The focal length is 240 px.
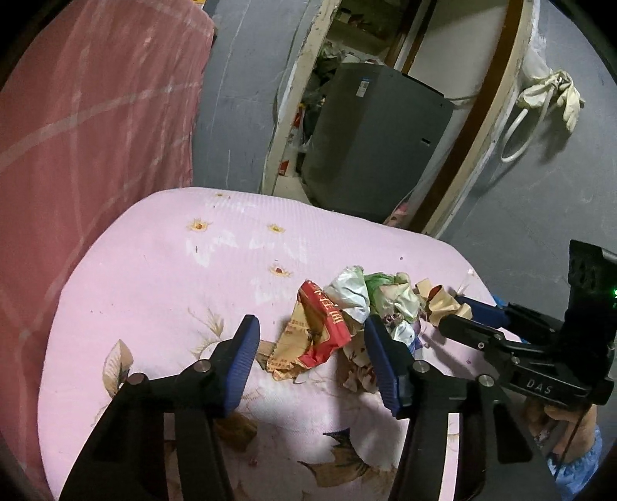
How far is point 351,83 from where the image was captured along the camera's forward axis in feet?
2.97

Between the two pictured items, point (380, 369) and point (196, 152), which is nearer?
point (380, 369)

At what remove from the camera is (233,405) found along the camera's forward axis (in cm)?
7.0

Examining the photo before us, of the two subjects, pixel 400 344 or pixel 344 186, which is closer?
pixel 400 344

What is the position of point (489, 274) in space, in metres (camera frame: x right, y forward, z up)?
(0.713, 0.738, -0.057)

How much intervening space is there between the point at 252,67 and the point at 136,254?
51.6 cm

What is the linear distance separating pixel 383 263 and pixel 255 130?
48.7 centimetres

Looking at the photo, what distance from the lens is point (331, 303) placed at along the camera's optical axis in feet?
0.36

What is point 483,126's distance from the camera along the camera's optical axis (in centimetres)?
61.1

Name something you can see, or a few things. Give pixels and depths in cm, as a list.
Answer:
- pink flowered tablecloth [162,278]: 12.9 cm
- brown scrap [235,428]: 8.4 cm

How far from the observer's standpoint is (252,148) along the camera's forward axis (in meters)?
0.55

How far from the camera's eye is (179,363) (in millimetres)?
96

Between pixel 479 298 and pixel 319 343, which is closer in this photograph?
pixel 319 343

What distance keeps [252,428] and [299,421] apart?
0.077 feet

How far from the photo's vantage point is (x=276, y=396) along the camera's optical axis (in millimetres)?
103

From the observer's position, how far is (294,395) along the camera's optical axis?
10.6 cm

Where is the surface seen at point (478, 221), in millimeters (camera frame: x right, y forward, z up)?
(708, 800, 163)

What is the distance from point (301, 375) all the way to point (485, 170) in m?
1.00
